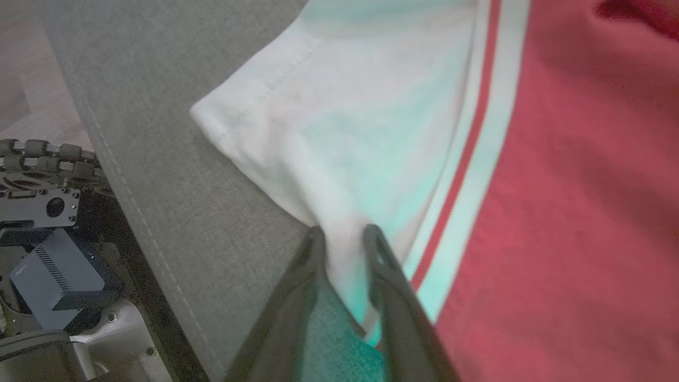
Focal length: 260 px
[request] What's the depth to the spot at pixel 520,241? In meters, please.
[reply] The depth is 0.094 meters.
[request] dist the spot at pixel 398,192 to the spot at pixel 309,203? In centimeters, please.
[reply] Somewhere around 3.4 centimeters.
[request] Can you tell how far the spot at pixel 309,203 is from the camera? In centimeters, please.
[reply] It's 10.2 centimeters away.
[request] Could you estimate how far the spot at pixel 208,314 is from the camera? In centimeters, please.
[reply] About 11.1 centimeters from the camera.
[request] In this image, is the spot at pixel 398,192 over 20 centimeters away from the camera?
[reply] No
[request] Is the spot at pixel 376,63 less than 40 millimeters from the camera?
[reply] No
